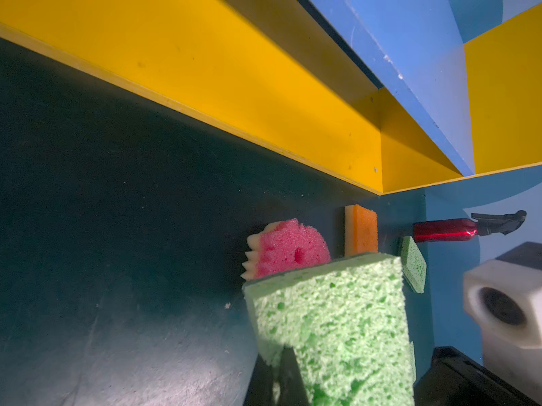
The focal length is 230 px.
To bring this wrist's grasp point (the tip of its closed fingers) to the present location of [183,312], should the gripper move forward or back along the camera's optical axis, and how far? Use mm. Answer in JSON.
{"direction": "forward", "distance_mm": 91}

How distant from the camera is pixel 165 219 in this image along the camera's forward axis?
0.182 metres

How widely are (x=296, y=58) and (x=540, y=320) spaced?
1.010ft

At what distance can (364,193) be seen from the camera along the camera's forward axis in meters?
0.405

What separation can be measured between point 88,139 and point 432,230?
2.061ft

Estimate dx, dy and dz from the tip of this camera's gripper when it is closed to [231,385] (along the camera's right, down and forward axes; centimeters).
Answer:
(-3.6, 9.8, 10.8)

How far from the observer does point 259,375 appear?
0.071m

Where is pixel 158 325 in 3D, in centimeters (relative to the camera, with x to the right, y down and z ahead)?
(-8.6, 8.8, 16.7)

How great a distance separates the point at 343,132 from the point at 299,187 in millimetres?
128

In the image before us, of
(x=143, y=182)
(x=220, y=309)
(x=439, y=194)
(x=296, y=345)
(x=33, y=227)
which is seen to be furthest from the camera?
(x=439, y=194)

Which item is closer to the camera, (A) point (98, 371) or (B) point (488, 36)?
(A) point (98, 371)

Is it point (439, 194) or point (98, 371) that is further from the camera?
point (439, 194)

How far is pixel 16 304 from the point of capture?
0.406ft

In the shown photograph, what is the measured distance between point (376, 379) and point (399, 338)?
0.018m

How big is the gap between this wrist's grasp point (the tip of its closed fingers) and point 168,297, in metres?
0.118

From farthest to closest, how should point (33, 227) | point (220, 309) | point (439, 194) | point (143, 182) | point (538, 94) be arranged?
point (439, 194)
point (538, 94)
point (220, 309)
point (143, 182)
point (33, 227)

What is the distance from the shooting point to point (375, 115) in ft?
1.438

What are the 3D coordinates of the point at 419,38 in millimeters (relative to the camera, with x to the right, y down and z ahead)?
(123, -125, 200)

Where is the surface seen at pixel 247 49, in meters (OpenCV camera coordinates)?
(-0.024, -0.145, 0.247)

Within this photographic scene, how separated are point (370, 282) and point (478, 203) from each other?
27.60 inches

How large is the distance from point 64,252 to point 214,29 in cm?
20.9

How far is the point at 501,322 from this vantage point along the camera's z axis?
11.0cm

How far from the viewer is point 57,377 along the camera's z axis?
12.8 cm

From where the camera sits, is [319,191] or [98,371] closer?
[98,371]

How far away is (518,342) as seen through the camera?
0.336 ft

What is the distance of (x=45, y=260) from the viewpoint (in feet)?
0.442

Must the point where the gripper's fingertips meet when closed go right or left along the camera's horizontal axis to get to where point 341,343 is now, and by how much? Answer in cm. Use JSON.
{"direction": "right", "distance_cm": 2.7}
